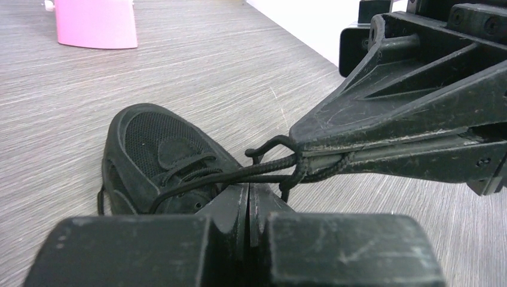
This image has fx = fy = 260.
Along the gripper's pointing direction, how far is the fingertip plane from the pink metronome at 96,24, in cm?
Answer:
Looks like 24.2 cm.
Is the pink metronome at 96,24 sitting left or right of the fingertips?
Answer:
For the pink metronome at 96,24, it's left.
